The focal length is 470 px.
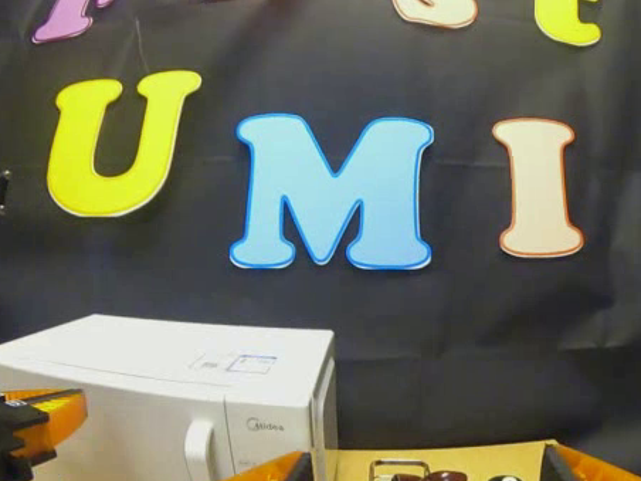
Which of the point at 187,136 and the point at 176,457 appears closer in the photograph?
the point at 176,457

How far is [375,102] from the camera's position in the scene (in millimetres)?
807

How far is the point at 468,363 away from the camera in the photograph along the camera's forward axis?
739 mm

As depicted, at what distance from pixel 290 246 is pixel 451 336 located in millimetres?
335

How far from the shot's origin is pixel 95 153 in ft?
2.66

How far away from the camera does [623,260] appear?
730 mm

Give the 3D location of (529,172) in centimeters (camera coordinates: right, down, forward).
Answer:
(38.5, -15.1, 77.3)

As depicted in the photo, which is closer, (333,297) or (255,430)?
(255,430)

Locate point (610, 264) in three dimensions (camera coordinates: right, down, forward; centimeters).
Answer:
(55.1, 4.7, 73.8)

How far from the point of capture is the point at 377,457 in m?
0.64

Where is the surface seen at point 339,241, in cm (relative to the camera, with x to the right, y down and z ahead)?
(3.3, 0.3, 78.4)

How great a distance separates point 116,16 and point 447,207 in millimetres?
873

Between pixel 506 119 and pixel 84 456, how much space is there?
35.70 inches

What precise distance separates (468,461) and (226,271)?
0.55 meters

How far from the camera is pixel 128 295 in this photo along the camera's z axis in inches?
31.05

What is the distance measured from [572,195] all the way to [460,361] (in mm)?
419

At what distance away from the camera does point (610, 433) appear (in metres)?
0.67

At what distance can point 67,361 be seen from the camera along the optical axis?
1.454 feet

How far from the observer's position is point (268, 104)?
32.00 inches

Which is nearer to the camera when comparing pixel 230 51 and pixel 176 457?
pixel 176 457

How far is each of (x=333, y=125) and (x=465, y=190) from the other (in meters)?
0.28
